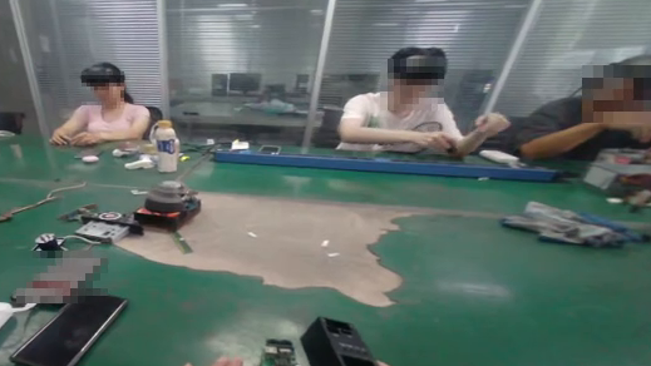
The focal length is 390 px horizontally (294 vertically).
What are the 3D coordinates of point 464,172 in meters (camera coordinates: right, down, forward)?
(0.442, -0.033, 1.544)

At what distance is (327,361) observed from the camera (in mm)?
364

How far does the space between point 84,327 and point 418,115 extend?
185.2 cm

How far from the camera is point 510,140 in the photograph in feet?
8.52

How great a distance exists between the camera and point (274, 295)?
578 millimetres

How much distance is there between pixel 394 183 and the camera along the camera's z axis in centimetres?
151.1

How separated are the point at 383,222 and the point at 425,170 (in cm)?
56.5

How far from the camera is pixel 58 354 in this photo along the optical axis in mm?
350

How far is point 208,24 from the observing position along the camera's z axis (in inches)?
301.82

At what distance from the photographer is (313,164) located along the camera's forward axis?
4.787 feet

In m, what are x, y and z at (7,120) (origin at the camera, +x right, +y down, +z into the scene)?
(-2.281, -0.657, 2.436)

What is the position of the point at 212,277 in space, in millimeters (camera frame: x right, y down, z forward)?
(-178, 202, 598)

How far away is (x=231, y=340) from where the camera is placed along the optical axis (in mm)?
443

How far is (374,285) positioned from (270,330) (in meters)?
0.24

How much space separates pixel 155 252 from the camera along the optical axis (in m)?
0.65

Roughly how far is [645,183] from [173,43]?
25.992 feet
